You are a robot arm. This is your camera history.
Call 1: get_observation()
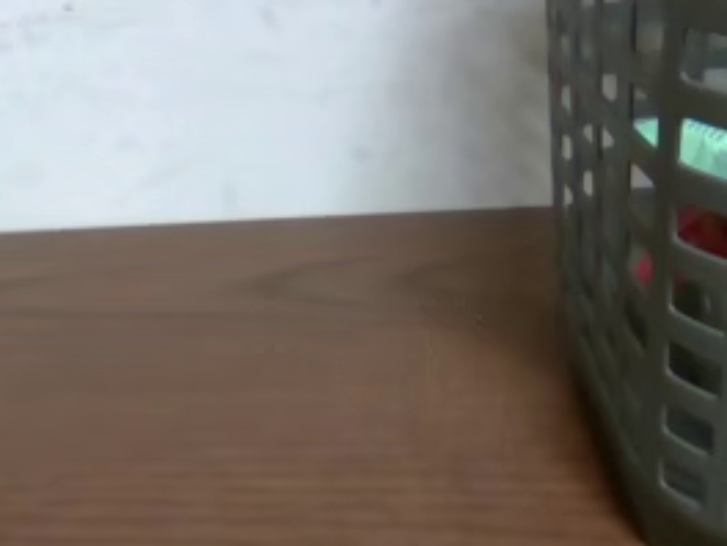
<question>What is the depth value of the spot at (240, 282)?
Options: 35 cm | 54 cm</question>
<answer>54 cm</answer>
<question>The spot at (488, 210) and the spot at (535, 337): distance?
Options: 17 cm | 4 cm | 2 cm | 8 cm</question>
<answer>17 cm</answer>
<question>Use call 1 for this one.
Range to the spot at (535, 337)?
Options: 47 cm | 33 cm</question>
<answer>47 cm</answer>
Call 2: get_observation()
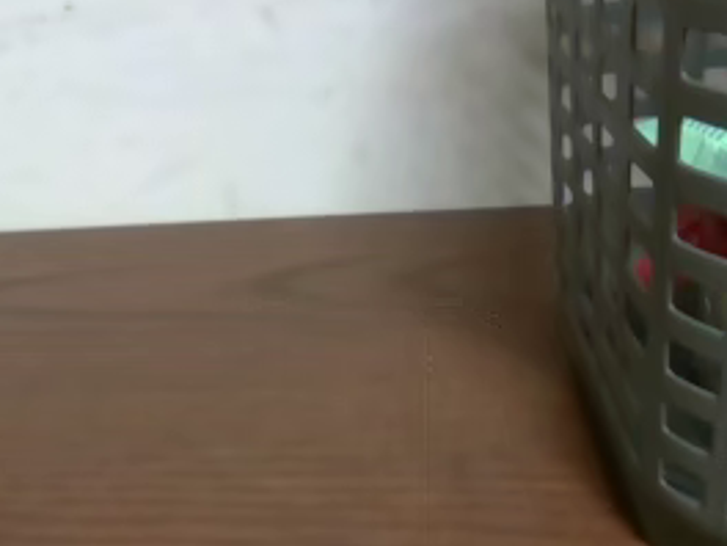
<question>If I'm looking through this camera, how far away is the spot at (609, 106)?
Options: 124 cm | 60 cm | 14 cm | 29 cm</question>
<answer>29 cm</answer>
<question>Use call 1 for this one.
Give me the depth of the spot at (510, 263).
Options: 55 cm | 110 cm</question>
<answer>55 cm</answer>
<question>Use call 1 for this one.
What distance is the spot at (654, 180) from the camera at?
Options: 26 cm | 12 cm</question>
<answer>26 cm</answer>
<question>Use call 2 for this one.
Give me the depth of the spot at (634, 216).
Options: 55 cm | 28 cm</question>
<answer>28 cm</answer>
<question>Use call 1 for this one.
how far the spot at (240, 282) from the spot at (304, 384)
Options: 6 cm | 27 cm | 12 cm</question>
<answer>12 cm</answer>
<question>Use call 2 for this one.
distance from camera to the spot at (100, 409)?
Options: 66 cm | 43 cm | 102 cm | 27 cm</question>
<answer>43 cm</answer>
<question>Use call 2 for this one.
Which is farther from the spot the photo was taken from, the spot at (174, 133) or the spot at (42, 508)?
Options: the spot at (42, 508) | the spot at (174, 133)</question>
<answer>the spot at (174, 133)</answer>
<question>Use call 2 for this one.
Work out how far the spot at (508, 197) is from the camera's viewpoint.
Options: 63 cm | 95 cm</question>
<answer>63 cm</answer>
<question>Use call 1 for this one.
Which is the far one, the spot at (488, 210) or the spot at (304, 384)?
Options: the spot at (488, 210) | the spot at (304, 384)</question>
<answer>the spot at (488, 210)</answer>
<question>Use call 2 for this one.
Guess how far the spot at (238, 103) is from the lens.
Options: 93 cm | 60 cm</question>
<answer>60 cm</answer>
